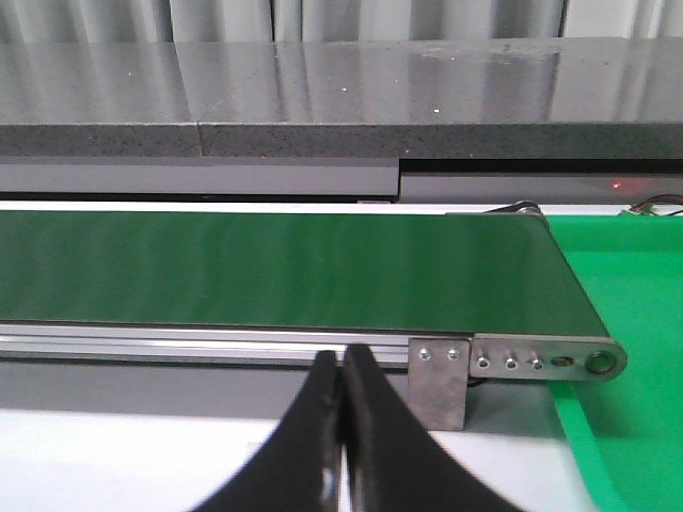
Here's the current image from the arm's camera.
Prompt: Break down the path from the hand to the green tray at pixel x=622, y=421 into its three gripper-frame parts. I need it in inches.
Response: 6 in right, then 5 in down, then 6 in forward

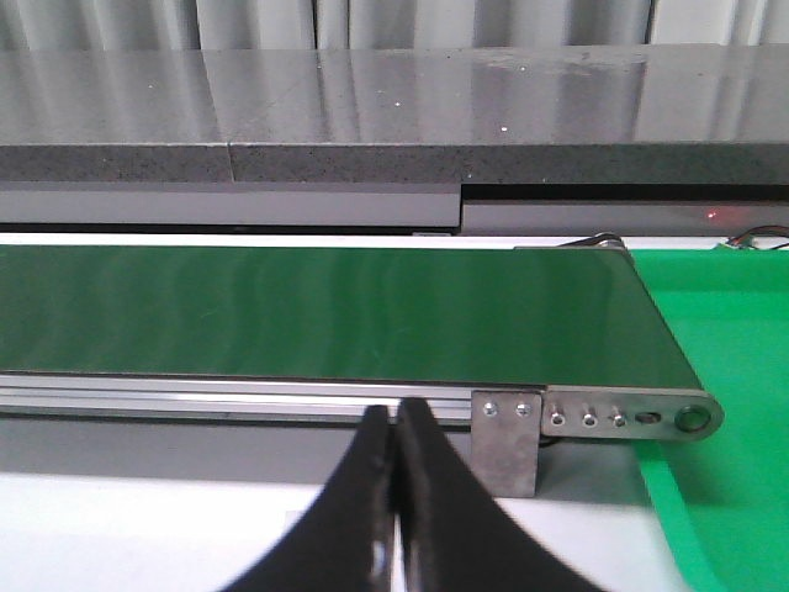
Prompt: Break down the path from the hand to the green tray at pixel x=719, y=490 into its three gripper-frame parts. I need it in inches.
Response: 6 in right, then 5 in down, then 6 in forward

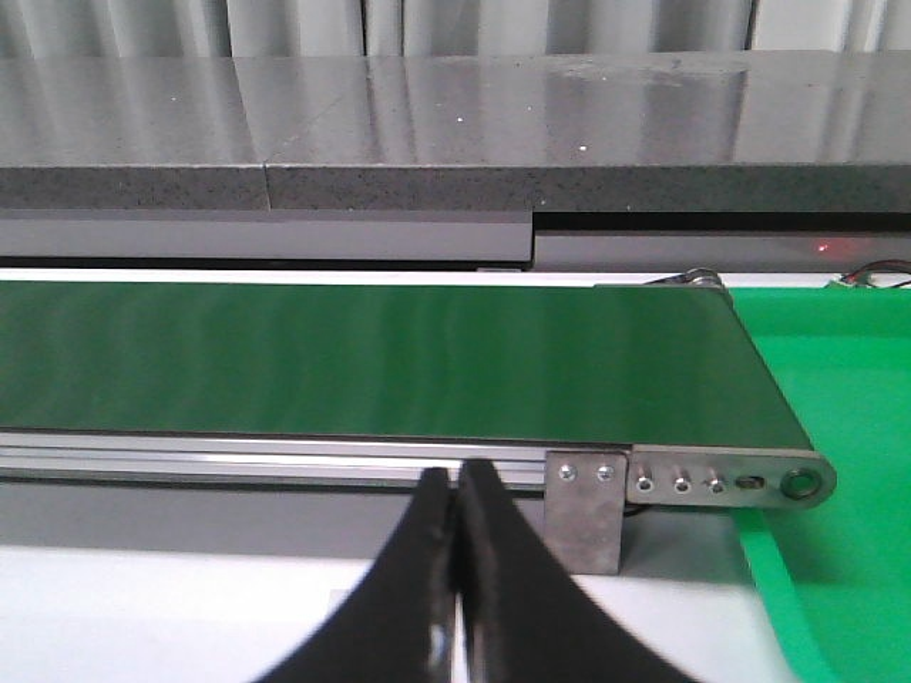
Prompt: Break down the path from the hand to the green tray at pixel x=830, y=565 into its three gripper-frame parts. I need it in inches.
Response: 6 in right, then 5 in down, then 6 in forward

